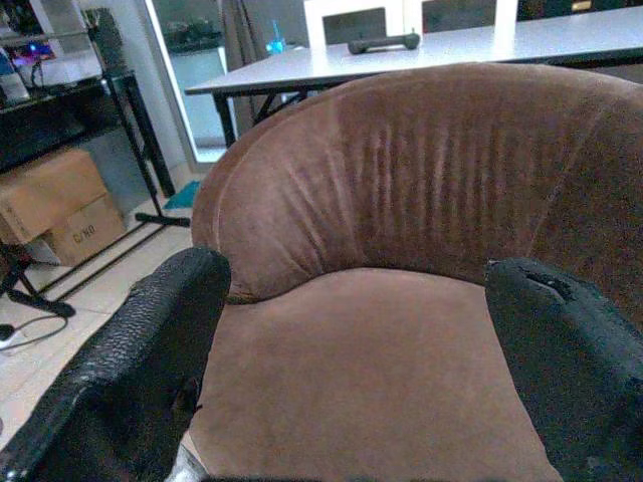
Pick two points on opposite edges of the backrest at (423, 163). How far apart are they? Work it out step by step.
True span: about 39.2 cm
Edge pixels: (417, 270), (430, 68)
Span in pixels = sqrt((430 - 417)^2 + (270 - 68)^2) = 202 px
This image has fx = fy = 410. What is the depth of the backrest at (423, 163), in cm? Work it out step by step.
Distance = focal length * true span / span in pixels = 410 * 39.2 / 202 = 79.6 cm
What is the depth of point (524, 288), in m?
0.082
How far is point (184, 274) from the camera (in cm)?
8.0
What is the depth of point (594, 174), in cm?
57.6
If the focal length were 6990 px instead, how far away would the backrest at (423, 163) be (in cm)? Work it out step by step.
Distance = focal length * true span / span in pixels = 6990 * 39.2 / 202 = 1356.5 cm
